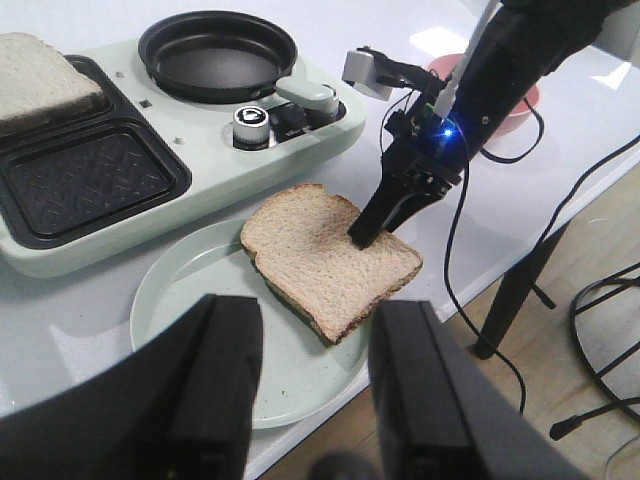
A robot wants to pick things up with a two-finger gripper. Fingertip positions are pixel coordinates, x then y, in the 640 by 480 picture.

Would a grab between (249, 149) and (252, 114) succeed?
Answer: Yes

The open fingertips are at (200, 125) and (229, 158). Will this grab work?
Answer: No

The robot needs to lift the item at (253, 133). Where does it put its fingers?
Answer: [[221, 130], [280, 132]]

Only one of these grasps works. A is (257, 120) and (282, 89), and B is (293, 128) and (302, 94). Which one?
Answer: B

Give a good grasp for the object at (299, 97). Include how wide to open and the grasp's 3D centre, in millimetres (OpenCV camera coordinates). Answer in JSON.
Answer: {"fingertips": [[261, 101], [350, 115]], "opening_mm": 88, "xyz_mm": [-14, -109, 482]}

